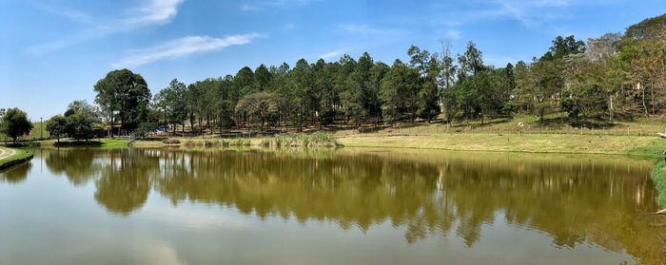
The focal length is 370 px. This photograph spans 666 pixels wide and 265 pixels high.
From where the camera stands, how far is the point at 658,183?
20828mm

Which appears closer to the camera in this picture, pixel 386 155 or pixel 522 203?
pixel 522 203

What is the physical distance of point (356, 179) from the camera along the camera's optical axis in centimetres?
2662

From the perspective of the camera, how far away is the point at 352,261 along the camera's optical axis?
34.7 ft

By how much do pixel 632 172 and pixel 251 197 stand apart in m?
27.9

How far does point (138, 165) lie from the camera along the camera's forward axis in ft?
120

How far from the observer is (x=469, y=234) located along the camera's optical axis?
13.2 m

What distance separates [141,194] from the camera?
21312 mm

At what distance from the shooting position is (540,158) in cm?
3931

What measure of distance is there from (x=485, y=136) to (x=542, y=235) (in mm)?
45402

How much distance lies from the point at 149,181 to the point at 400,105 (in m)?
61.3

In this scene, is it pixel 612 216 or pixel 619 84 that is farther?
pixel 619 84

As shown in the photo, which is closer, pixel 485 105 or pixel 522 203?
pixel 522 203

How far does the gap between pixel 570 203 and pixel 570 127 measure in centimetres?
4738

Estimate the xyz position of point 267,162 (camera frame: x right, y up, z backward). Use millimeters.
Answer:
(-6749, -3153, -37969)

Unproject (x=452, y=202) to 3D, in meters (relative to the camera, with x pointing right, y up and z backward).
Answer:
(5.97, -3.52, -18.34)

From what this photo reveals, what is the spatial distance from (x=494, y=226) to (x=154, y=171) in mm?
28055

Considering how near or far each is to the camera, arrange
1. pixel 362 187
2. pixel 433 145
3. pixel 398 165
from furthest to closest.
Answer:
pixel 433 145
pixel 398 165
pixel 362 187

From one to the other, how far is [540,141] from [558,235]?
40.7m

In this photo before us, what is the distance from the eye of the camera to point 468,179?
2561 cm

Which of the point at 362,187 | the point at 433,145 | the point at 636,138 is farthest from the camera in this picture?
the point at 433,145

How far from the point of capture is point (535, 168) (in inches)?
1222

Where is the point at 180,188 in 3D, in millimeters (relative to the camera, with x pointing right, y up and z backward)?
(-9573, -3519, -22984)
